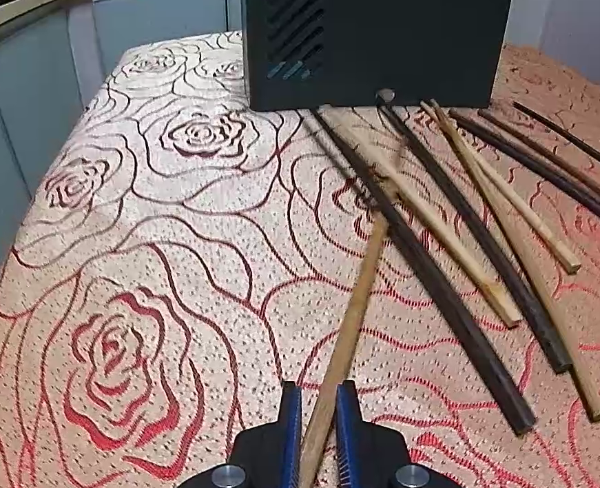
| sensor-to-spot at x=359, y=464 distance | 81 mm |
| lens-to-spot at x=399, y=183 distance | 234 mm |
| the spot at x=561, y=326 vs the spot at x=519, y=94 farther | the spot at x=519, y=94 |
